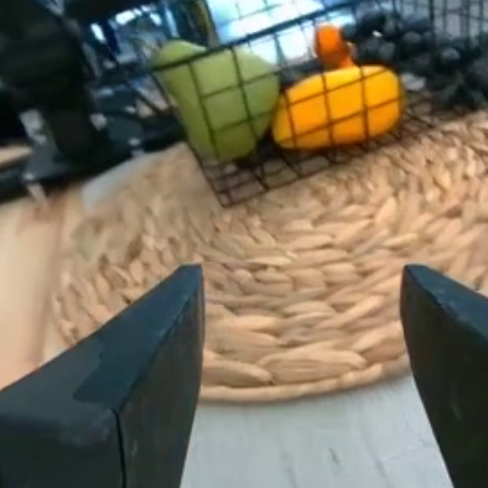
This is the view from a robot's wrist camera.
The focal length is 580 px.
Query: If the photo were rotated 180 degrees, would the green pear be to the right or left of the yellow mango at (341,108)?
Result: right
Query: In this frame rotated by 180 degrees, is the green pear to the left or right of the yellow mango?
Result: right
